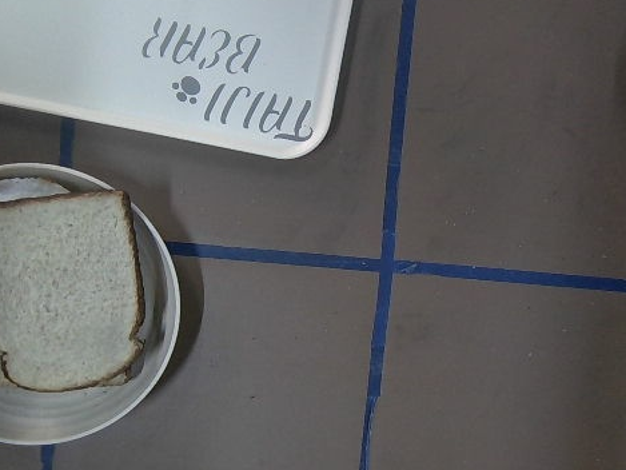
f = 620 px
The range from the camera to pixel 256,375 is 0.476 m.
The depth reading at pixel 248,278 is 0.475 m.
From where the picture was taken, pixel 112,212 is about 0.441 m away.
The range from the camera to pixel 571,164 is 0.461 m.
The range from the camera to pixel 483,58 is 0.463 m.
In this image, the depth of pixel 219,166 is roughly 0.474 m.
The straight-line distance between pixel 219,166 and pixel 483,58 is 0.213 m.
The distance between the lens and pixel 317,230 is 0.472 m.
